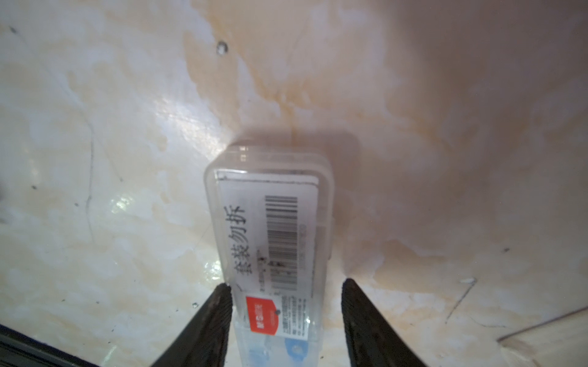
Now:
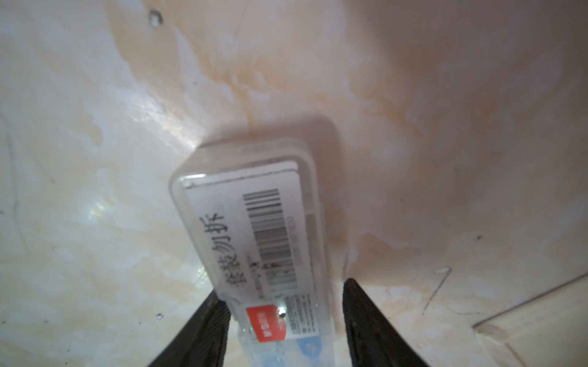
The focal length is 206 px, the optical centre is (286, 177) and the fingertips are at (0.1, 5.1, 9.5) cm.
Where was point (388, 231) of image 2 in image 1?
[414, 239]
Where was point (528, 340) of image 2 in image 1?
[557, 358]
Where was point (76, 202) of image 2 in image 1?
[138, 198]
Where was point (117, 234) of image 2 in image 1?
[168, 228]
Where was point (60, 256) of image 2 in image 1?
[118, 244]
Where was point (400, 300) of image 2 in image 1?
[423, 307]
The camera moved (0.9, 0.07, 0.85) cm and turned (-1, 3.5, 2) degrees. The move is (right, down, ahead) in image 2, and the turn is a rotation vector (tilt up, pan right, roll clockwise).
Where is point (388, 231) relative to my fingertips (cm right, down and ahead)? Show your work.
In image 1: (414, 239)
Lens distortion: small
Corrected for the turn = (414, 239) rotated by (1, -3.5, -2) degrees = (399, 229)
Disparity in x = 399 - 388 = 11 px
Pixels from centre = 399 - 286 = 113 px
Depth = (focal length * move right - pixels from centre * move ahead) / disparity = (206 * 0.9 - 113 * 0.85) / 11 = (185.4 - 96.05) / 11 = 89.35 / 11 = 8.1 cm
Right of the camera = (x - centre x) * depth / focal length = (388 - 286) * 8.1 / 206 = 4.0 cm
Down from the camera = (y - centre y) * depth / focal length = (231 - 177) * 8.1 / 206 = 2.1 cm
From the fingertips = (right, down, depth) - fingertips = (4.0, 2.1, 8.1) - (0.1, 5.1, 9.5) = (3.9, -3.0, -1.4) cm
Is that point where the fingertips would close? no
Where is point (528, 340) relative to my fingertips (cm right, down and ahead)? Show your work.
In image 1: (557, 358)
Lens distortion: small
Corrected for the turn = (557, 358) rotated by (1, -3.5, -2) degrees = (527, 330)
Disparity in y = 330 - 340 = -10 px
Pixels from centre = 330 - 177 = 153 px
Depth = (focal length * move down - pixels from centre * move ahead) / disparity = (206 * 0.07 - 153 * 0.85) / (-10) = (14.42 - 130.05) / (-10) = -115.63 / (-10) = 11.6 cm
Right of the camera ≈ 13.6 cm
Down from the camera ≈ 8.6 cm
From the fingertips = (right, down, depth) - fingertips = (13.6, 8.6, 11.6) - (0.1, 5.1, 9.5) = (13.5, 3.5, 2.1) cm
Is that point where the fingertips would close? no
